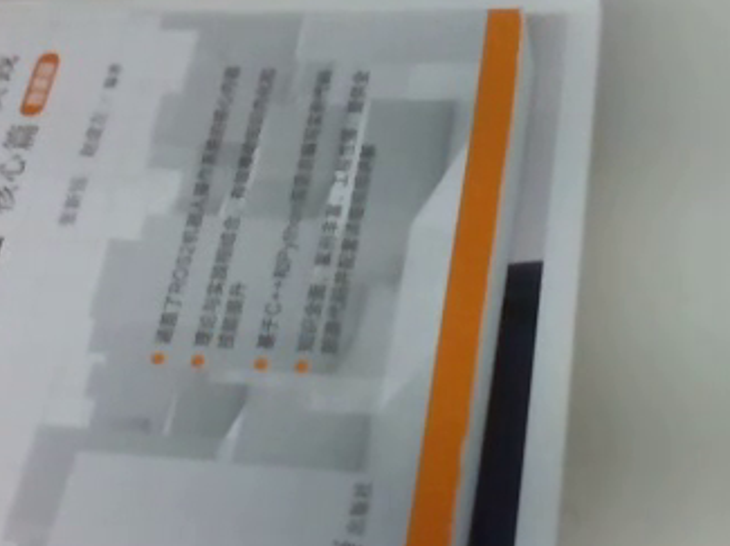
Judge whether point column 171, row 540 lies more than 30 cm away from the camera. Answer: no
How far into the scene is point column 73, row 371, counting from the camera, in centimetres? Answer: 28 cm
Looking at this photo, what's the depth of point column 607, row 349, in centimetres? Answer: 35 cm
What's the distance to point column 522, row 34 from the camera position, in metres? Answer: 0.30 m
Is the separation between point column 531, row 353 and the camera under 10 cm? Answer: no
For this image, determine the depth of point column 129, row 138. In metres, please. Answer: 0.31 m
